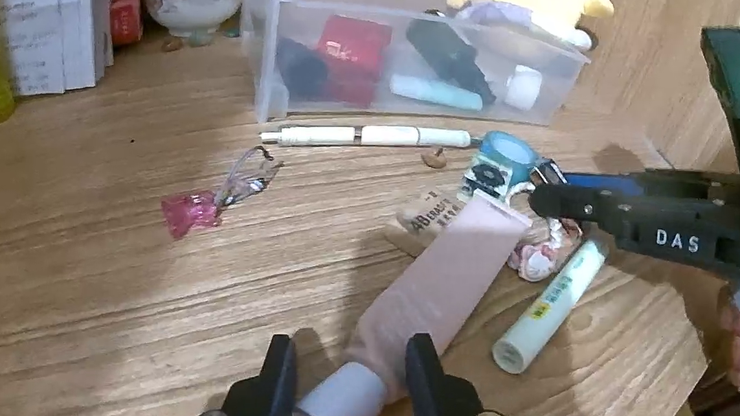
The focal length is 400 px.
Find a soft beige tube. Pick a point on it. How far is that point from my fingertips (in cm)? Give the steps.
Where the fingertips would meet: pixel (351, 351), depth ≈ 13.1 cm
Soft beige tube: pixel (441, 288), depth ≈ 14.3 cm
Forward = object depth - fingertip depth = 14.3 - 13.1 = 1.2 cm
Right of the fingertips ≈ 3.3 cm
Down from the fingertips ≈ -2.0 cm
Straight-line distance = √(forward² + right² + down²) = √(1.2² + 3.3² + (-2.0)²) = 4.0 cm
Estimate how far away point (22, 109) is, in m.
0.202
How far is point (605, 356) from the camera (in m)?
0.153
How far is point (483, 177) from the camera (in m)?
0.205
